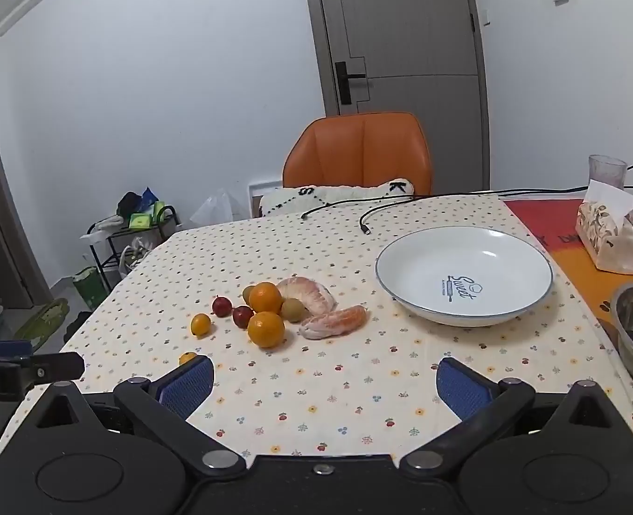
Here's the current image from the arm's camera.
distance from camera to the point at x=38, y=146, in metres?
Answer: Estimated at 1.893 metres.
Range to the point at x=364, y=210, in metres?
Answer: It's 0.679 metres away.
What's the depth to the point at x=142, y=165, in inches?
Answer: It's roughly 76.7 inches from the lens.
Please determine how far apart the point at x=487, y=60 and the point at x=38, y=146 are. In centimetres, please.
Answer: Around 300.1 centimetres.
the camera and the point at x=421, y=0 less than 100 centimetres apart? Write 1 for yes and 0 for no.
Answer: 0
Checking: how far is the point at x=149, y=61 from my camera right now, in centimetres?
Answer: The point at x=149, y=61 sits about 164.8 centimetres away.
